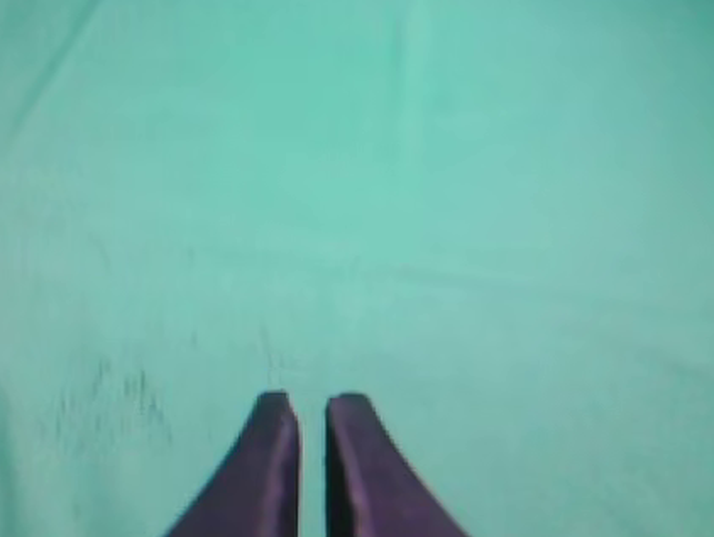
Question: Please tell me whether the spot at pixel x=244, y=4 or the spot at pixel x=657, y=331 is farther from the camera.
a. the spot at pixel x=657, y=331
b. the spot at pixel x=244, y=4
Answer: b.

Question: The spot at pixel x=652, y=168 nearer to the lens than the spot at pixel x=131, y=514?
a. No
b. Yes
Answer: a.

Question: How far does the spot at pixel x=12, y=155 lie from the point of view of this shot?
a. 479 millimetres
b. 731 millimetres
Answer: a.

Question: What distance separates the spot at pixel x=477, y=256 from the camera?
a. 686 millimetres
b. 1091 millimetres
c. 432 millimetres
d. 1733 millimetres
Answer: c.

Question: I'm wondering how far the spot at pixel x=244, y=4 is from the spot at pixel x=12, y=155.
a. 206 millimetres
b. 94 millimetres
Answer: a.

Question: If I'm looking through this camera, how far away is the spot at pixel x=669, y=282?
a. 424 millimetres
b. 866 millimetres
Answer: a.

